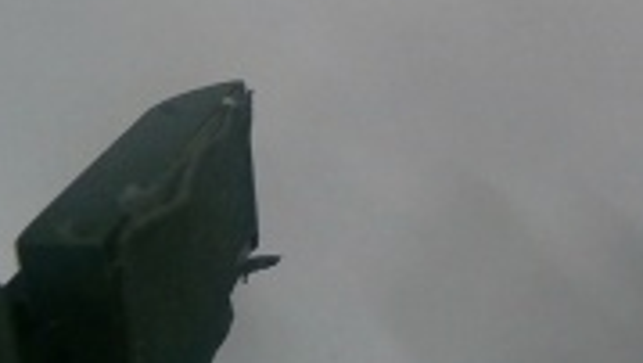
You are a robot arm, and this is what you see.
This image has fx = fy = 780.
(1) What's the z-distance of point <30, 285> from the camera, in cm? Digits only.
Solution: 6.8
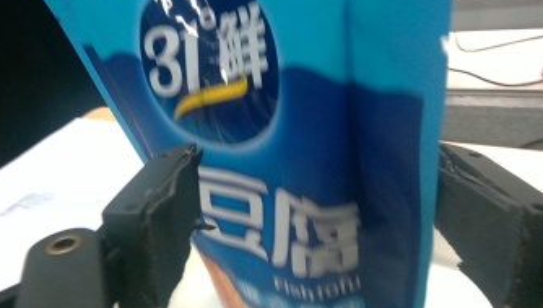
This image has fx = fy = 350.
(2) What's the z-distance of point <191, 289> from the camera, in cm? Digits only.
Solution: 29.8
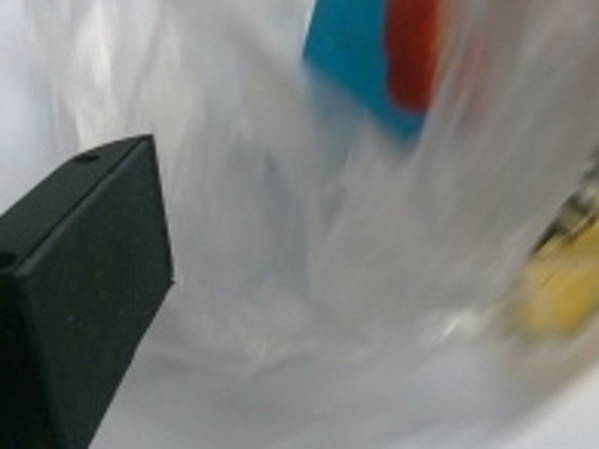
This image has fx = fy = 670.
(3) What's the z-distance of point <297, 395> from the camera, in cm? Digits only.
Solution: 17.5
